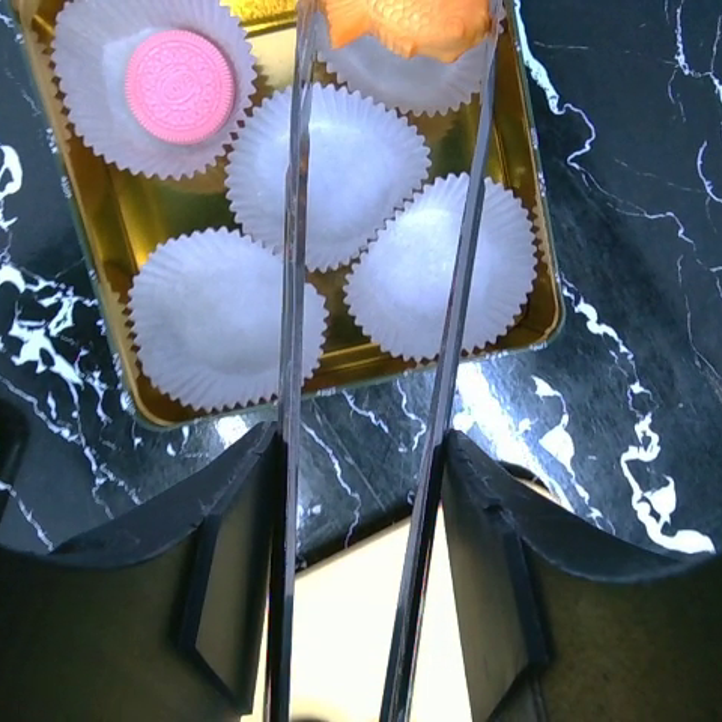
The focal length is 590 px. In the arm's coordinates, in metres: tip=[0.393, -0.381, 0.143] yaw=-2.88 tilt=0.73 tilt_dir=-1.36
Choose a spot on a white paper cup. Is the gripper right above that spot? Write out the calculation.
White paper cup: at (206, 294)
Spot straight below the gripper: (357, 386)
Gap right in the image ~ -0.062 m
Gap up in the image ~ 0.035 m
Image right, in the arm's axes = (cos(yaw), sin(yaw)) = (cos(-2.88), sin(-2.88)) = (-0.966, -0.259)
Image up, in the arm's axes = (-sin(yaw), cos(yaw)) = (0.259, -0.966)
Move = gap right * image right + gap up * image up = -0.062 * (-0.966, -0.259) + 0.035 * (0.259, -0.966) = (0.069, -0.018) m
New position = tip + move = (0.393, -0.381) + (0.069, -0.018) = (0.462, -0.399) m
Length of the move = sqrt(0.069**2 + (-0.018)**2) = 0.071 m
Lined up (within 0.02 m)? 0.071 >= 0.02, so no
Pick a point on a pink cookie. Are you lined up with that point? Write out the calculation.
Pink cookie: at (179, 78)
Spot straight below the gripper: (357, 386)
Gap right in the image ~ -0.072 m
Gap up in the image ~ 0.121 m
Image right, in the arm's axes = (cos(yaw), sin(yaw)) = (cos(-2.88), sin(-2.88)) = (-0.966, -0.259)
Image up, in the arm's axes = (-sin(yaw), cos(yaw)) = (0.259, -0.966)
Move = gap right * image right + gap up * image up = -0.072 * (-0.966, -0.259) + 0.121 * (0.259, -0.966) = (0.101, -0.098) m
New position = tip + move = (0.393, -0.381) + (0.101, -0.098) = (0.494, -0.479) m
Length of the move = sqrt(0.101**2 + (-0.098)**2) = 0.141 m
Lined up (within 0.02 m)? 0.141 >= 0.02, so no
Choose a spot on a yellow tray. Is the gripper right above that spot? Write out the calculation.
Yellow tray: at (130, 211)
Spot straight below the gripper: (357, 386)
Gap right in the image ~ -0.096 m
Gap up in the image ~ 0.069 m
Image right, in the arm's axes = (cos(yaw), sin(yaw)) = (cos(-2.88), sin(-2.88)) = (-0.966, -0.259)
Image up, in the arm's axes = (-sin(yaw), cos(yaw)) = (0.259, -0.966)
Move = gap right * image right + gap up * image up = -0.096 * (-0.966, -0.259) + 0.069 * (0.259, -0.966) = (0.111, -0.042) m
New position = tip + move = (0.393, -0.381) + (0.111, -0.042) = (0.504, -0.423) m
Length of the move = sqrt(0.111**2 + (-0.042)**2) = 0.119 m
Lined up (within 0.02 m)? 0.119 >= 0.02, so no
